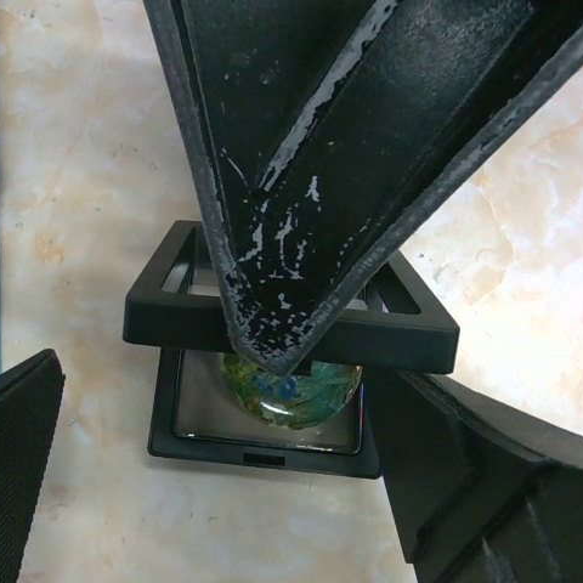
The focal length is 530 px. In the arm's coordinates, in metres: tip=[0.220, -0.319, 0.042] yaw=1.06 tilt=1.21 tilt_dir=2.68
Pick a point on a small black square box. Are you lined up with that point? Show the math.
Small black square box: at (260, 440)
Going straight down, the gripper lands at: (218, 359)
Gap right in the image ~ 0.010 m
Gap up in the image ~ -0.021 m
Image right, in the arm's axes = (cos(yaw), sin(yaw)) = (cos(1.06), sin(1.06)) = (0.489, 0.872)
Image up, in the arm's axes = (-sin(yaw), cos(yaw)) = (-0.872, 0.489)
Move = gap right * image right + gap up * image up = 0.010 * (0.489, 0.872) + (-0.021) * (-0.872, 0.489) = (0.023, -0.002) m
Target = tip + move = (0.220, -0.319) + (0.023, -0.002) = (0.243, -0.321) m
Length of the move = sqrt(0.023**2 + (-0.002)**2) = 0.023 m
Lined up (within 0.02 m)? 0.023 >= 0.02, so no
